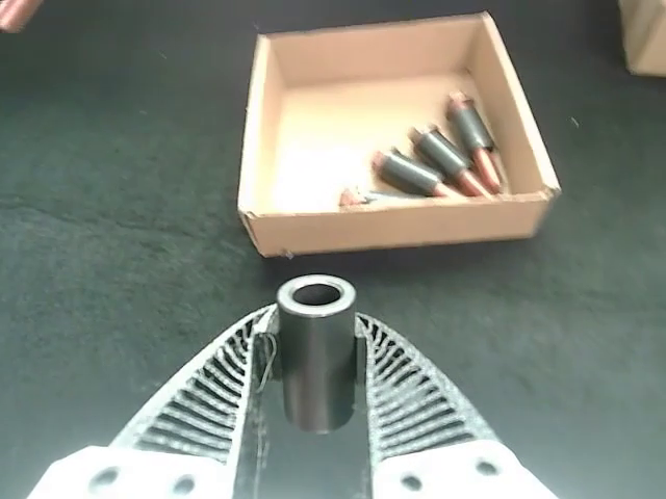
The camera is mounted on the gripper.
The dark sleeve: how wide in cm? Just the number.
2.0

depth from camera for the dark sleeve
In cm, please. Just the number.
11.5

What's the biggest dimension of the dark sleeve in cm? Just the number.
4.2

